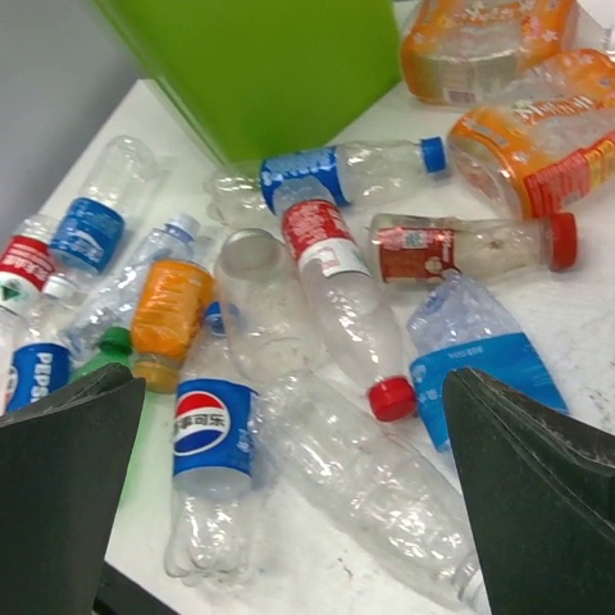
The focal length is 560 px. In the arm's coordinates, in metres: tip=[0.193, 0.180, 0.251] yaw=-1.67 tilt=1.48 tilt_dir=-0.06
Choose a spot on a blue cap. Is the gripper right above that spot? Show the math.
Blue cap: pixel (434, 159)
Where the gripper would land: (463, 548)
Error right in the image ≈ 0.031 m (as if seen from straight overhead; perspective puts the point's pixel left of the landing spot)
Error up in the image ≈ 0.313 m
Image right, in the arm's axes = (cos(yaw), sin(yaw)) = (cos(-1.67), sin(-1.67)) = (-0.099, -0.995)
Image up, in the arm's axes = (-sin(yaw), cos(yaw)) = (0.995, -0.099)
Move = error right * image right + error up * image up = 0.031 * (-0.099, -0.995) + 0.313 * (0.995, -0.099) = (0.308, -0.062) m
Goal = tip + move = (0.193, 0.180) + (0.308, -0.062) = (0.501, 0.118) m
Distance to move = sqrt(0.308^2 + (-0.062)^2) = 0.314 m
Lined up (within 0.02 m)? 0.314 >= 0.02, so no
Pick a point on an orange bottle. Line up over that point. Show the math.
Orange bottle: pixel (178, 291)
Where the gripper would land: (463, 548)
Error right in the image ≈ -0.206 m
Error up in the image ≈ 0.224 m
Image right, in the arm's axes = (cos(yaw), sin(yaw)) = (cos(-1.67), sin(-1.67)) = (-0.099, -0.995)
Image up, in the arm's axes = (-sin(yaw), cos(yaw)) = (0.995, -0.099)
Move = error right * image right + error up * image up = -0.206 * (-0.099, -0.995) + 0.224 * (0.995, -0.099) = (0.243, 0.183) m
Goal = tip + move = (0.193, 0.180) + (0.243, 0.183) = (0.436, 0.363) m
Distance to move = sqrt(0.243^2 + 0.183^2) = 0.304 m
Lined up before moving (within 0.02 m)? 0.304 >= 0.02, so no
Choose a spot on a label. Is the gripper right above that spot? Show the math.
Label: pixel (212, 438)
Where the gripper would land: (463, 548)
Error right in the image ≈ -0.157 m
Error up in the image ≈ 0.079 m
Image right, in the arm's axes = (cos(yaw), sin(yaw)) = (cos(-1.67), sin(-1.67)) = (-0.099, -0.995)
Image up, in the arm's axes = (-sin(yaw), cos(yaw)) = (0.995, -0.099)
Move = error right * image right + error up * image up = -0.157 * (-0.099, -0.995) + 0.079 * (0.995, -0.099) = (0.094, 0.148) m
Goal = tip + move = (0.193, 0.180) + (0.094, 0.148) = (0.287, 0.328) m
Distance to move = sqrt(0.094^2 + 0.148^2) = 0.175 m
Lined up (within 0.02 m)? 0.175 >= 0.02, so no
